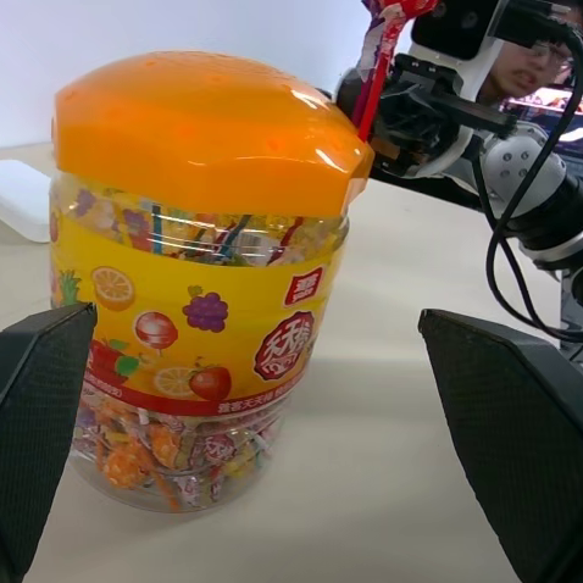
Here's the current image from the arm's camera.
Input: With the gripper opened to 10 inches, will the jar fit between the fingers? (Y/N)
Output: Y
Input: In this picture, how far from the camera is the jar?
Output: It's 7.0 inches away.
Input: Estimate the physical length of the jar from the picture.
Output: Roughly 8.9 inches.
